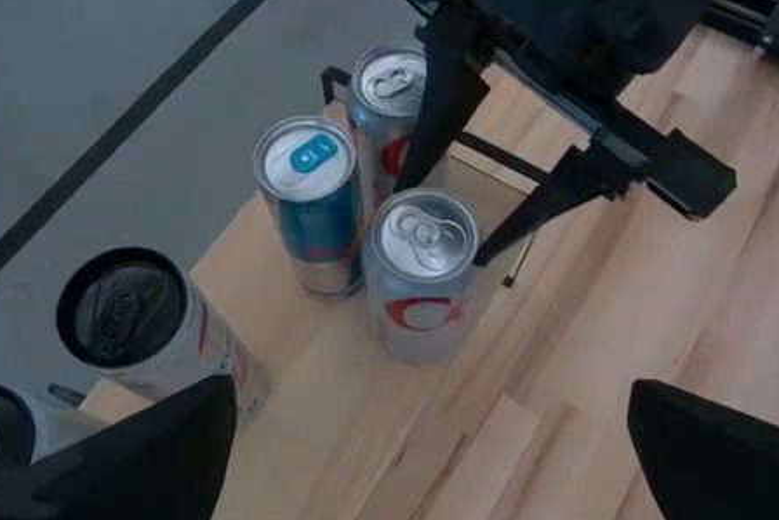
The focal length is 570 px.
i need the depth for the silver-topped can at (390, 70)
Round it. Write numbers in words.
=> Thirteen inches
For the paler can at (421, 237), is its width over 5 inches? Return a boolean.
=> False
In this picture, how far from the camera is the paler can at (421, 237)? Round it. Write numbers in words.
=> Twelve inches
